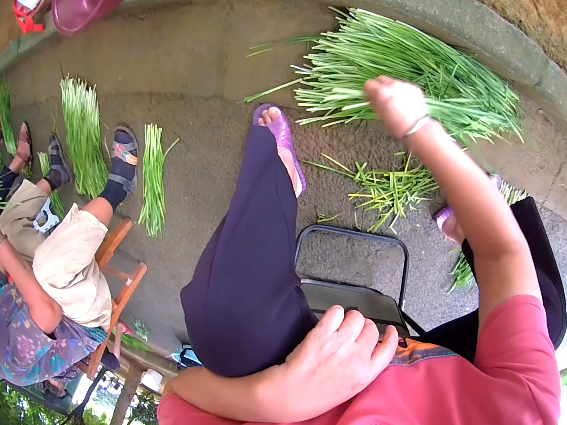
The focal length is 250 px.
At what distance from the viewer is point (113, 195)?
0.603 meters

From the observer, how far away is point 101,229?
0.530 metres

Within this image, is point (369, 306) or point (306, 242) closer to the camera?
point (369, 306)

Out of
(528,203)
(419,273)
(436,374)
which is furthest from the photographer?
(419,273)

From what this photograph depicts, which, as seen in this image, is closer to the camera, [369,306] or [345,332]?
[345,332]

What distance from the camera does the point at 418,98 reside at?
0.280m

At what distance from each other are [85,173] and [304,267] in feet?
2.855

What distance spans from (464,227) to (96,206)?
793 mm

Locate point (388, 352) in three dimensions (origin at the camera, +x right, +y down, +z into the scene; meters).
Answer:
(0.097, 0.131, 0.194)

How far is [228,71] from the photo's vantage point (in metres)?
0.486

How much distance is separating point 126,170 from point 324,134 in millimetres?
577

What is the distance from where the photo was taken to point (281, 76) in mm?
479

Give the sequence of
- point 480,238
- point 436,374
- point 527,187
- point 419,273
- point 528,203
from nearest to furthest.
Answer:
point 436,374, point 480,238, point 528,203, point 527,187, point 419,273

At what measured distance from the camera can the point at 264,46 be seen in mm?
448

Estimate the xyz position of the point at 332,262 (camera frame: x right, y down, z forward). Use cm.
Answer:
(15.0, 15.5, 75.1)

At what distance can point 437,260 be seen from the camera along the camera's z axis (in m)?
0.672

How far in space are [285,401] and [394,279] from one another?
68.6 centimetres

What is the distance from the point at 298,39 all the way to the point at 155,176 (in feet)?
1.783

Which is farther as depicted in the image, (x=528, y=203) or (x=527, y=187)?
(x=527, y=187)

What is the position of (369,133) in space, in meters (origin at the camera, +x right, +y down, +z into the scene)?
(0.191, -0.180, 0.520)

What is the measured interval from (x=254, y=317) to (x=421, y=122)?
0.299 metres

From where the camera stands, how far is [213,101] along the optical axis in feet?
1.765

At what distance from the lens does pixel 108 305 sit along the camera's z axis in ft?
2.013
